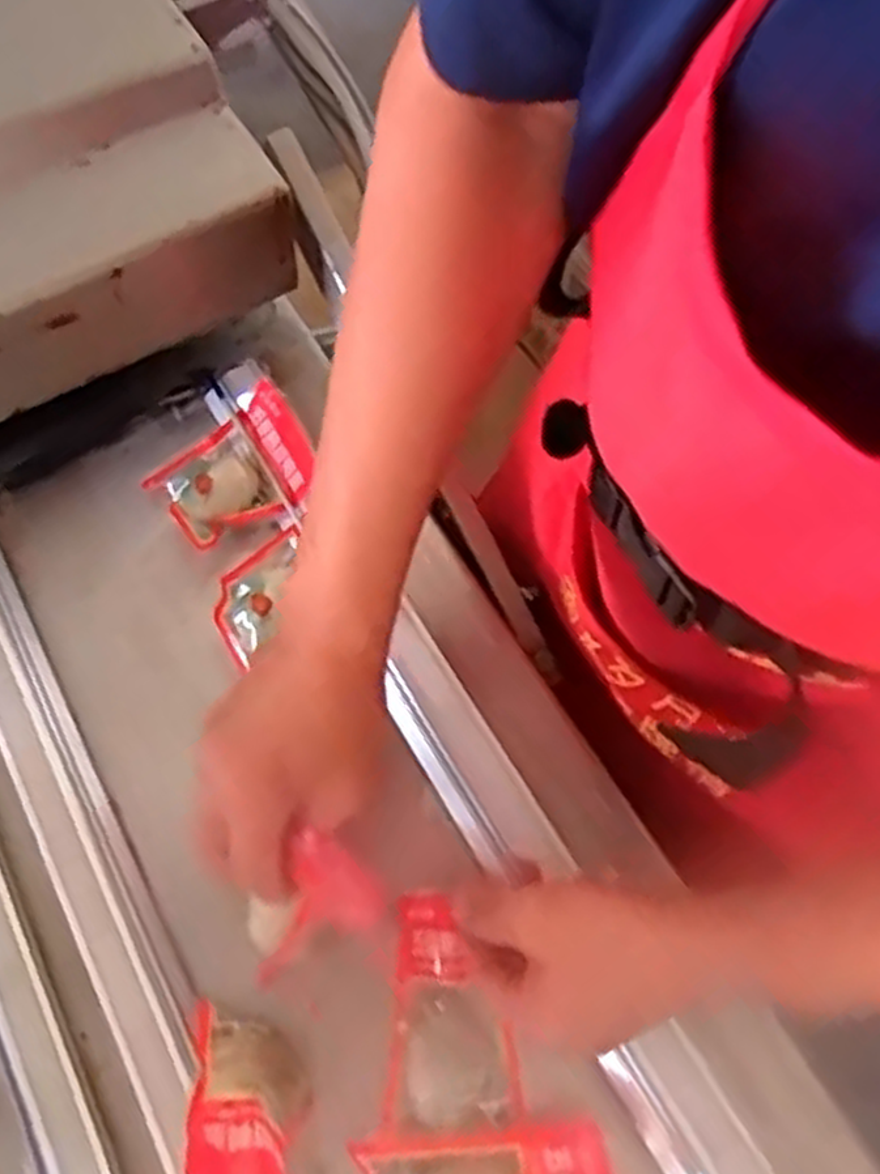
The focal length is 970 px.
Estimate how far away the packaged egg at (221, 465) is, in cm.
68.5
